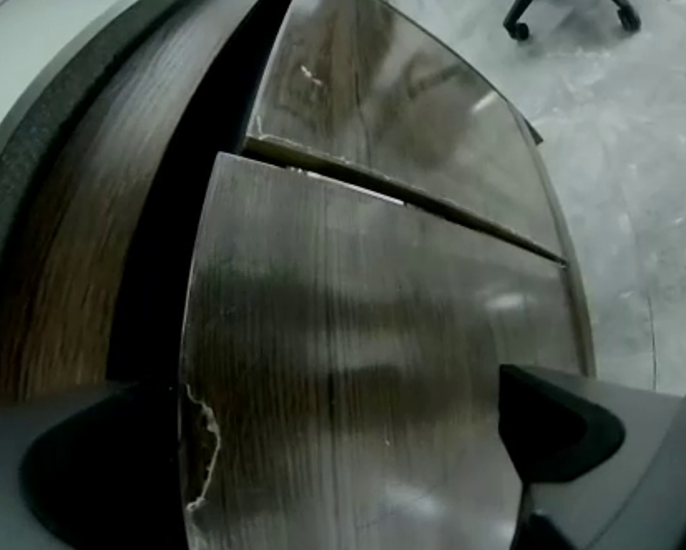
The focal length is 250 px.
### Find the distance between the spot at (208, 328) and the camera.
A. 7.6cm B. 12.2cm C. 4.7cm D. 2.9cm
A

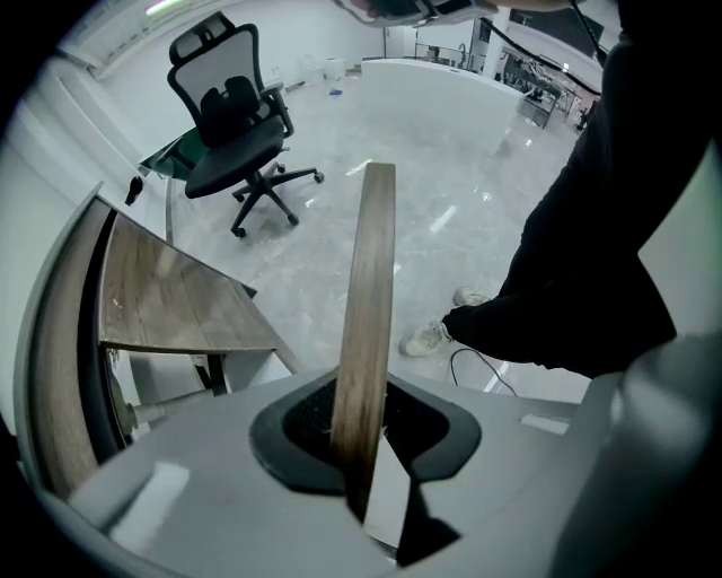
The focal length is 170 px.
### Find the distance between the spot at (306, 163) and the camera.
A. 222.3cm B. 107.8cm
B

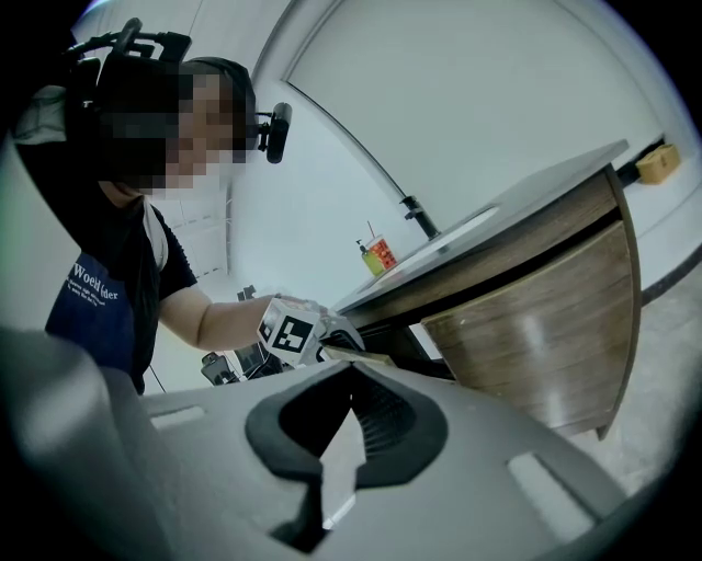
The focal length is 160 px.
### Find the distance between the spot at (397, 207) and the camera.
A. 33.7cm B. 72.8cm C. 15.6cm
B

